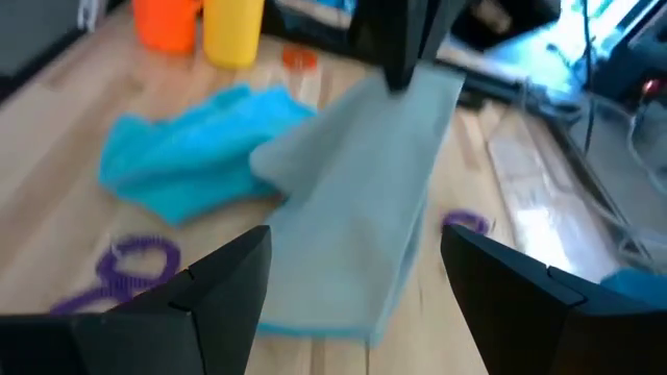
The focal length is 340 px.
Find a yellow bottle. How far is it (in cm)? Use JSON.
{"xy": [232, 16], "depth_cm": 40.8}
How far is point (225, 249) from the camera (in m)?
0.086
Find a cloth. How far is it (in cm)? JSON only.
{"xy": [174, 167], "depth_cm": 27.6}
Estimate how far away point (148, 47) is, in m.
0.435
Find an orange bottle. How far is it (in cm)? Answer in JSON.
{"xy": [165, 17], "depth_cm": 40.4}
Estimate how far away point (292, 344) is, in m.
0.256
